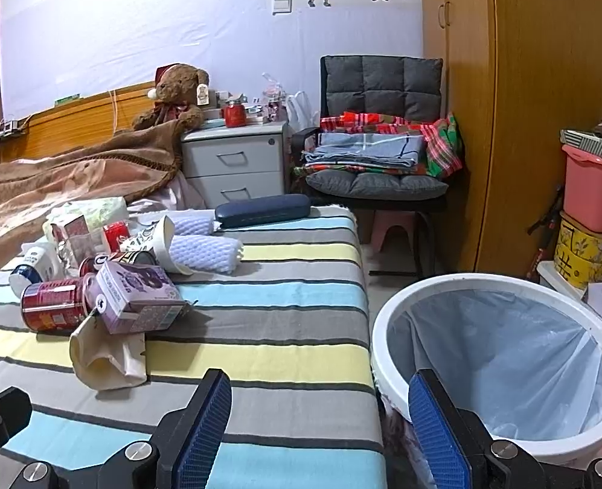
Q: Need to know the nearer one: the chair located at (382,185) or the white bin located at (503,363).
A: white bin
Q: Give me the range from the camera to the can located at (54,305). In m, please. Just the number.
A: 0.300
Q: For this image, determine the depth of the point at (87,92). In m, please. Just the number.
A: 1.642
